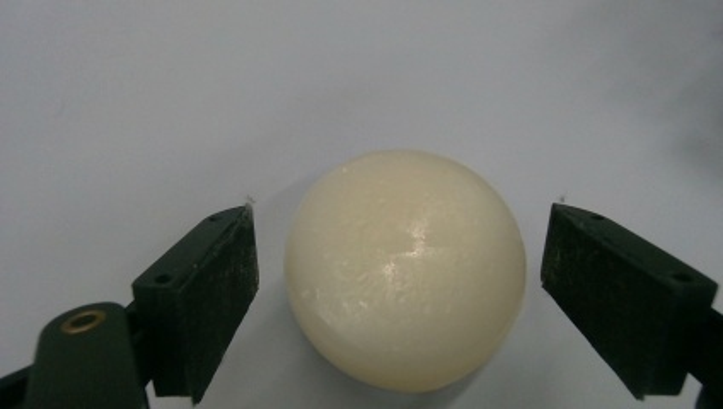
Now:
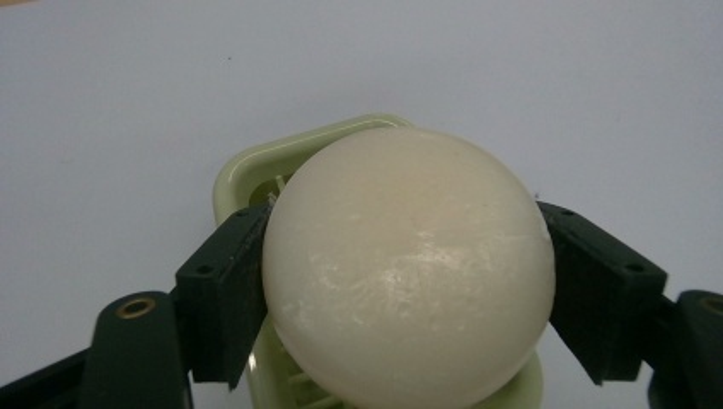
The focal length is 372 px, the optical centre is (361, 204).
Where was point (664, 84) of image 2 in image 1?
[135, 64]
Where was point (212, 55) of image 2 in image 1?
out of view
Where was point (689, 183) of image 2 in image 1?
[119, 175]
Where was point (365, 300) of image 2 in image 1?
moved
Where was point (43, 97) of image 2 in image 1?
out of view
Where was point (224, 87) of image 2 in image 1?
out of view
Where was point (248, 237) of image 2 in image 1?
on the gripper
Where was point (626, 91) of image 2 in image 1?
[86, 81]
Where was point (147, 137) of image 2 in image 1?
out of view
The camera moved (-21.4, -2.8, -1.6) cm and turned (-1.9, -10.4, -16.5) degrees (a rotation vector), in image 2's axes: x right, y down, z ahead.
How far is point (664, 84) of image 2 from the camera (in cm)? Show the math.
Same point in image 1: (135, 64)
Lens distortion: small
Without the rotation = (135, 64) rotated by (1.9, 10.4, 16.5) degrees = (262, 15)
Disparity in x = 262 - 664 = -402 px
Pixels from centre = 262 - 361 = -99 px
Depth = (focal length × move right - pixels from centre × move ahead) / disparity = (372 × (-21.4) - (-99) × (-1.6)) / (-402) = (-7960.8 - 158.4) / (-402) = -8119.2 / (-402) = 20.2 cm
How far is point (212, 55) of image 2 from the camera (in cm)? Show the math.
Same point in image 1: out of view, so can't triangulate
Depth ≈ 21.1 cm
